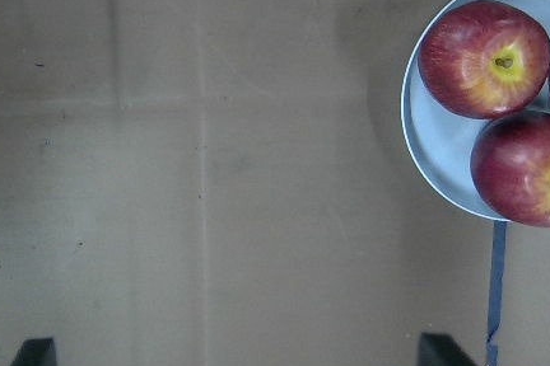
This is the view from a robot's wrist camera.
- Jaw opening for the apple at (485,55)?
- around 7.8 centimeters
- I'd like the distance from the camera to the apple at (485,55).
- around 37.3 centimeters
